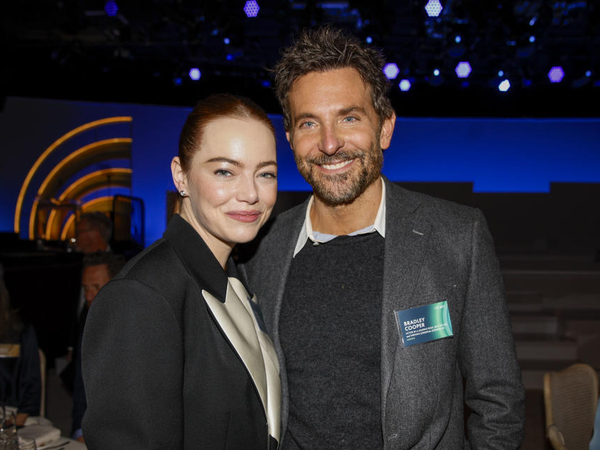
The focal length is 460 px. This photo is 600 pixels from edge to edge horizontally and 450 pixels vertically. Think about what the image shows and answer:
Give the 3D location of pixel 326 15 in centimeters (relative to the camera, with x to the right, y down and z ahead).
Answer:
(33, -268, 590)

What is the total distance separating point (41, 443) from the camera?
212 centimetres

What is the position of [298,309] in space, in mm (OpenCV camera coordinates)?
(-5, 289, 1575)

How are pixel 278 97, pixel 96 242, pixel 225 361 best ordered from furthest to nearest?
1. pixel 96 242
2. pixel 278 97
3. pixel 225 361

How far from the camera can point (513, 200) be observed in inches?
258

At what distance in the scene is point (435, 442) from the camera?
1398mm

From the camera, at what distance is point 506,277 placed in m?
6.31

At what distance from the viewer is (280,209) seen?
18.3 ft

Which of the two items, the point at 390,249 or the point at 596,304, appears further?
the point at 596,304

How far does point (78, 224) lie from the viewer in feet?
14.0

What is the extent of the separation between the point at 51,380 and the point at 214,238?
5.76m

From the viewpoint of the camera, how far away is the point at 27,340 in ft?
9.87

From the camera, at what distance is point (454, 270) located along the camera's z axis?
1470 mm

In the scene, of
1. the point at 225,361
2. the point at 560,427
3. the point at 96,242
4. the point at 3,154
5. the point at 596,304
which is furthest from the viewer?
the point at 3,154

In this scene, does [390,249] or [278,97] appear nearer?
[390,249]

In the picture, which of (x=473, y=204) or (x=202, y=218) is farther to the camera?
(x=473, y=204)

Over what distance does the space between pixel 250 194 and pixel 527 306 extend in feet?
19.9

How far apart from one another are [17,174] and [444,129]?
26.5 feet

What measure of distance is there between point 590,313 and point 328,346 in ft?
20.0

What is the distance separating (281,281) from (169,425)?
0.67m

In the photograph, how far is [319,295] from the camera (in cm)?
157

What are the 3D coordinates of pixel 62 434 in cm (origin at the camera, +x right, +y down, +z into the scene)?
(-213, 188, 410)

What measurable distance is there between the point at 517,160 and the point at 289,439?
6.76 metres
